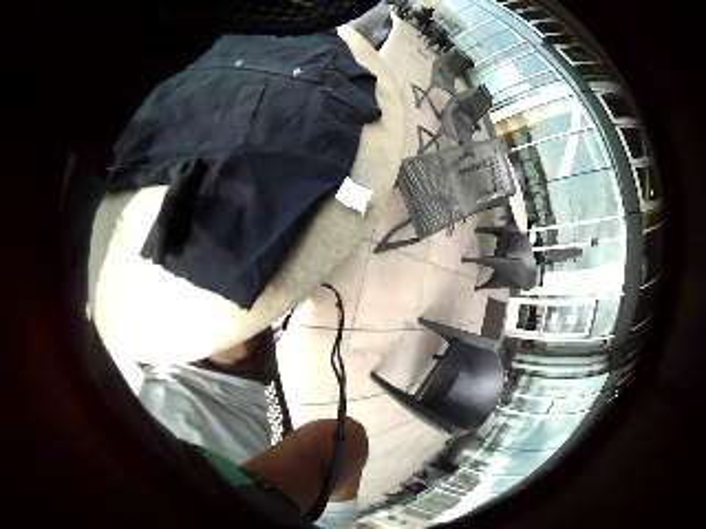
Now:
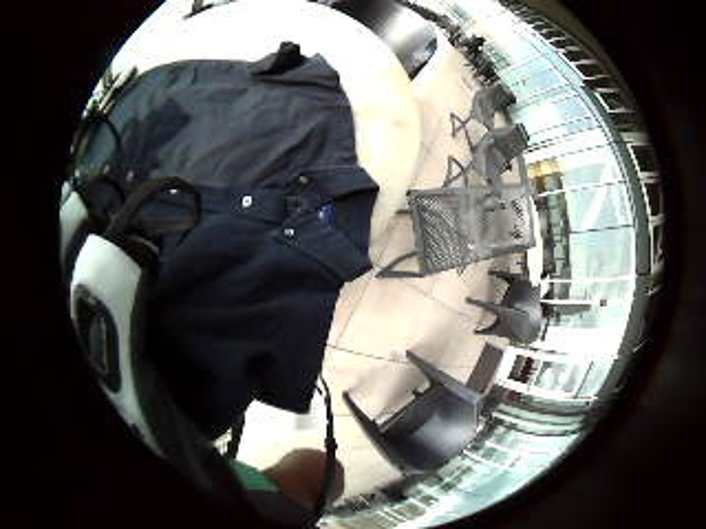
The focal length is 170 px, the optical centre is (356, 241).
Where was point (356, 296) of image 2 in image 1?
[360, 276]
